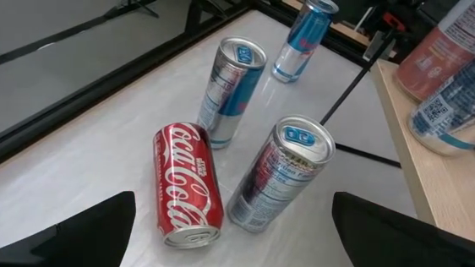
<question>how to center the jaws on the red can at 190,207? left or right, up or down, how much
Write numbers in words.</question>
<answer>two centimetres left / seven centimetres down</answer>
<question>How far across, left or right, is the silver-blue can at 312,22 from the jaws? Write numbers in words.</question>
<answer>fifteen centimetres right</answer>
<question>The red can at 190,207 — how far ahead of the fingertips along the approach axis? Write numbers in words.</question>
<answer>eleven centimetres</answer>
